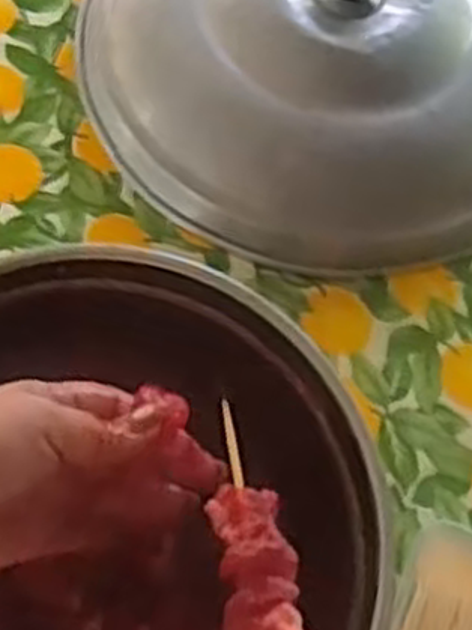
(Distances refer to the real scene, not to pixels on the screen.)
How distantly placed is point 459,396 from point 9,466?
363mm

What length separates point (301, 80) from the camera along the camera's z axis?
0.725m

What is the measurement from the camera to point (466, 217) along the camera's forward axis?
2.510 feet

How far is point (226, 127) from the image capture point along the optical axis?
73.6 centimetres

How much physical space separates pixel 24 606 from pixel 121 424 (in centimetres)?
15.1

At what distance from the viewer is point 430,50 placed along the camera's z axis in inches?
29.04

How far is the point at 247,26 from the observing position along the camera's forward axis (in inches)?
29.04

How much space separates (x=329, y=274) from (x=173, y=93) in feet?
0.542

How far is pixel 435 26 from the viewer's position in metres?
0.746

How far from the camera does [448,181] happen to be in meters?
0.756

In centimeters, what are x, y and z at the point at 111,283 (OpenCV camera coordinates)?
(-6.6, -1.7, 57.9)

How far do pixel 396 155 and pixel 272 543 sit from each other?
0.361 m

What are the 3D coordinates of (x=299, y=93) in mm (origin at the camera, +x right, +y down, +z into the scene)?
(43, -149, 726)

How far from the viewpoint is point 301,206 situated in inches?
29.25

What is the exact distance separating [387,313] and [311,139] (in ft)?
0.418

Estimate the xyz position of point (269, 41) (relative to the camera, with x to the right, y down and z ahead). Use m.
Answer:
(0.024, -0.187, 0.731)

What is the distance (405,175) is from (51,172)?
243 millimetres

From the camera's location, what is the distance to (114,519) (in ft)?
1.834
